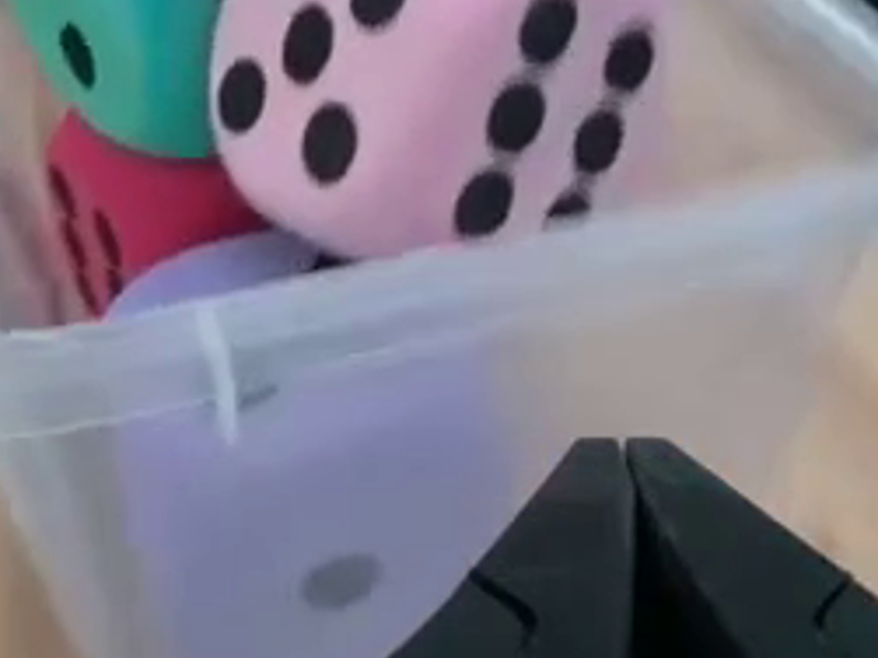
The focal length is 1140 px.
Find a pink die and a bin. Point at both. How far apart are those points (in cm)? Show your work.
Pink die: pixel (432, 43), depth ≈ 21.9 cm
Bin: pixel (348, 407), depth ≈ 20.6 cm
Difference across the image ≈ 7.0 cm
Depth difference = 21.9 - 20.6 = 1.3 cm
Straight-line distance = √(difference across the image² + depth difference²) = √(7.0² + 1.3²) = 7.1 cm
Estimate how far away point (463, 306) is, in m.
0.158
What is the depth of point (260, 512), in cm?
21.6
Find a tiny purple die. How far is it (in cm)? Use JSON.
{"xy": [330, 579], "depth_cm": 23.9}
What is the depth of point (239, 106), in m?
0.252
